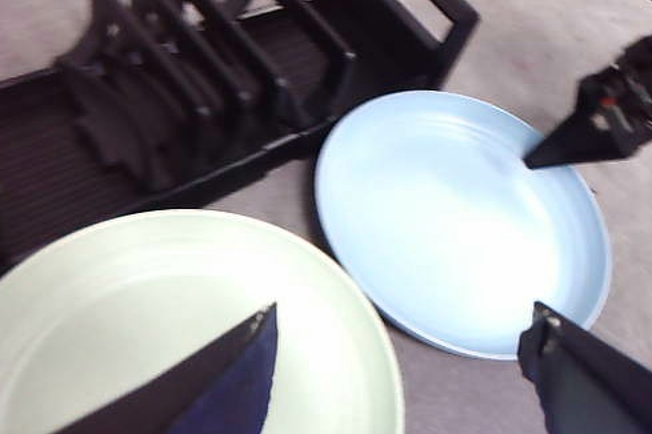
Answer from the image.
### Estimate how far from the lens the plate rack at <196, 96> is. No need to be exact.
299 millimetres.

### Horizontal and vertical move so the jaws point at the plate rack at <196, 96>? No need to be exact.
Left: 104 millimetres / up: 15 millimetres.

